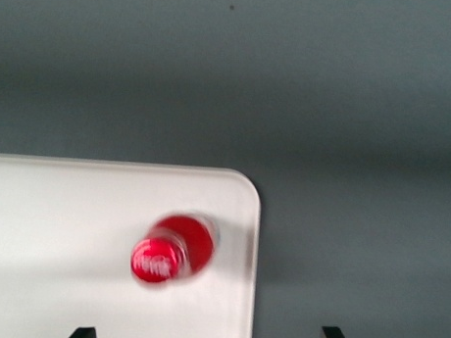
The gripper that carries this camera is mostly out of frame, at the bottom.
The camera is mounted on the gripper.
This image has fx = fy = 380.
> camera to the tray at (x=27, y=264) distance pls
about 15.5 inches
> What is the projected distance from the fingertips to the bottle along the approach direction?
about 4.2 inches
> With depth held fixed, what translation aligns the gripper with the bottle?
left 1.2 inches; up 0.4 inches
> Lateral offset direction of the tray relative to the TCP: left or right?
left
